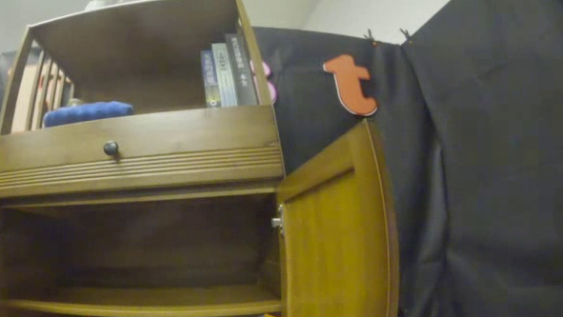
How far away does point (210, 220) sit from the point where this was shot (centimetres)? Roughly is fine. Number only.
84
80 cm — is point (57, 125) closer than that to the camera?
Yes.
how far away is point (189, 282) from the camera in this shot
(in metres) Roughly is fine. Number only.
0.77
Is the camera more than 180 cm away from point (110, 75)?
No.
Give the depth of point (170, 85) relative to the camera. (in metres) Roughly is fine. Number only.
0.97
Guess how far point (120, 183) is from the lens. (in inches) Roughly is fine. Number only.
17
